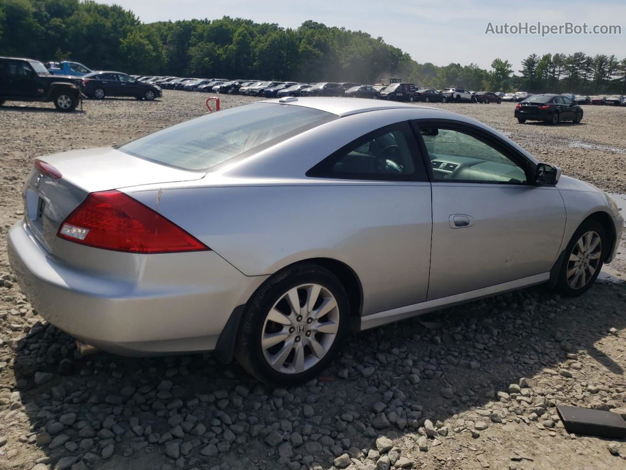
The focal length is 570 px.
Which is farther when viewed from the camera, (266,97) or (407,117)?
(266,97)

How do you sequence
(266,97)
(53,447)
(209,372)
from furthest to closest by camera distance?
(266,97), (209,372), (53,447)

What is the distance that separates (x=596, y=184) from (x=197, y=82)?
172 ft

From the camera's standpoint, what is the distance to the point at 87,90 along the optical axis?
30.2 metres

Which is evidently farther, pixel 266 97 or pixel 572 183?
pixel 266 97

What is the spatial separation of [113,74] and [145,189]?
31526mm

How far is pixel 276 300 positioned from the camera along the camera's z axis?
3.00m

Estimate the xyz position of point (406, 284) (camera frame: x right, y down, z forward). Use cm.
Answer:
(59, 31, 357)

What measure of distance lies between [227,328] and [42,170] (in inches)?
56.8

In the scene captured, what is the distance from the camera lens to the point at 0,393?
119 inches

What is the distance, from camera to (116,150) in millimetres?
3711

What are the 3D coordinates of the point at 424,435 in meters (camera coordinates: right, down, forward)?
(0.58, 1.04, 2.92)

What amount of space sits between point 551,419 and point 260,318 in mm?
1732

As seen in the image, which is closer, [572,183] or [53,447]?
[53,447]

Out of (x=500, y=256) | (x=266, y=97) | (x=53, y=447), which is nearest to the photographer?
(x=53, y=447)

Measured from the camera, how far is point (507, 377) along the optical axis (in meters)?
3.61

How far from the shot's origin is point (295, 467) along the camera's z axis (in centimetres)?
265

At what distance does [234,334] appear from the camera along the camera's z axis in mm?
2936

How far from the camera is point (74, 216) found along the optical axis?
2774mm

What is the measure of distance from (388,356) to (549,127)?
25.0 meters

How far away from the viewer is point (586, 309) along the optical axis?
4.75m

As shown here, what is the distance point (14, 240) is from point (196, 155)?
1.15 meters

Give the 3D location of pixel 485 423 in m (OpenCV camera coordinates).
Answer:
(0.94, 1.03, 3.08)
